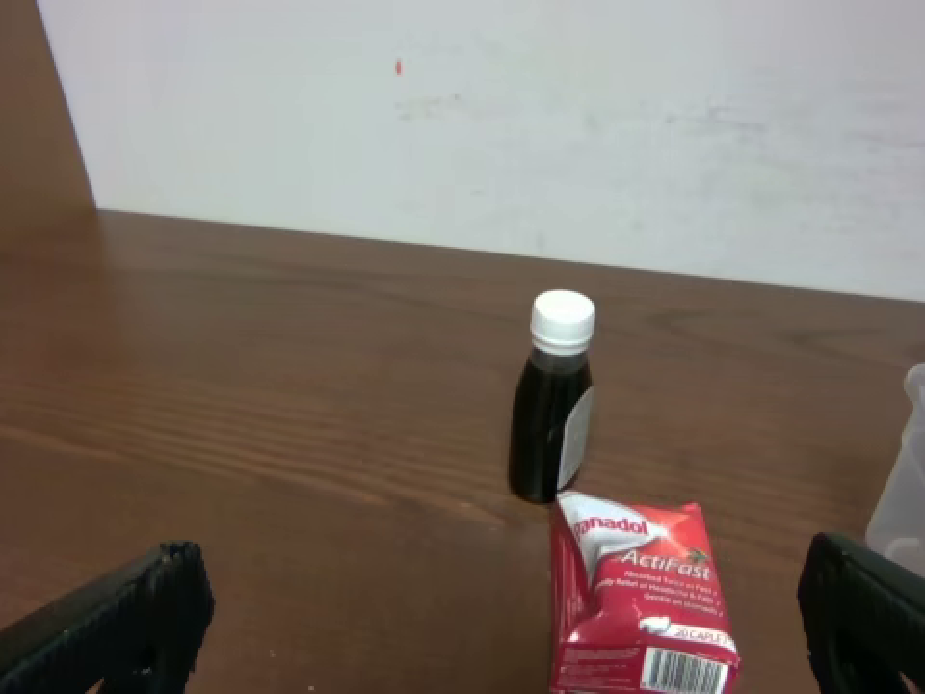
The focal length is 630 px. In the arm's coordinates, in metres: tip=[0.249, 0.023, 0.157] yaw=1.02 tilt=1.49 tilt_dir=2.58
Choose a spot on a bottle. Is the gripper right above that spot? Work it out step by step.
Bottle: pixel (552, 407)
Where the gripper would land: below the picture
Gap right in the picture ≈ 0.038 m
Gap up in the picture ≈ 0.188 m
Picture right, in the arm's axes = (cos(yaw), sin(yaw)) = (cos(1.02), sin(1.02)) = (0.523, 0.852)
Picture up, in the arm's axes = (-sin(yaw), cos(yaw)) = (-0.852, 0.523)
Move = gap right × picture right + gap up × picture up = 0.038 × (0.523, 0.852) + 0.188 × (-0.852, 0.523) = (-0.140, 0.131) m
Target = tip + move = (0.249, 0.023) + (-0.140, 0.131) = (0.109, 0.154) m
Distance to move = √((-0.140)² + 0.131²) = 0.192 m
Lined up (within 0.02 m)? 0.192 ≥ 0.02, so no
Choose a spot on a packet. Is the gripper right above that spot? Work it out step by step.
Packet: pixel (642, 623)
Where the gripper would land: below the picture
Gap right in the picture ≈ 0.068 m
Gap up in the picture ≈ 0.086 m
Picture right, in the arm's axes = (cos(yaw), sin(yaw)) = (cos(1.02), sin(1.02)) = (0.523, 0.852)
Picture up, in the arm's axes = (-sin(yaw), cos(yaw)) = (-0.852, 0.523)
Move = gap right × picture right + gap up × picture up = 0.068 × (0.523, 0.852) + 0.086 × (-0.852, 0.523) = (-0.038, 0.103) m
Target = tip + move = (0.249, 0.023) + (-0.038, 0.103) = (0.211, 0.126) m
Distance to move = √((-0.038)² + 0.103²) = 0.110 m
Lined up (within 0.02 m)? 0.110 ≥ 0.02, so no
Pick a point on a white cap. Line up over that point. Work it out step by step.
White cap: pixel (565, 311)
Where the gripper would land: below the picture
Gap right in the picture ≈ 0.041 m
Gap up in the picture ≈ 0.197 m
Picture right, in the arm's axes = (cos(yaw), sin(yaw)) = (cos(1.02), sin(1.02)) = (0.523, 0.852)
Picture up, in the arm's axes = (-sin(yaw), cos(yaw)) = (-0.852, 0.523)
Move = gap right × picture right + gap up × picture up = 0.041 × (0.523, 0.852) + 0.197 × (-0.852, 0.523) = (-0.146, 0.138) m
Target = tip + move = (0.249, 0.023) + (-0.146, 0.138) = (0.103, 0.161) m
Distance to move = √((-0.146)² + 0.138²) = 0.201 m
Already lined up (within 0.02 m)? 0.201 ≥ 0.02, so no
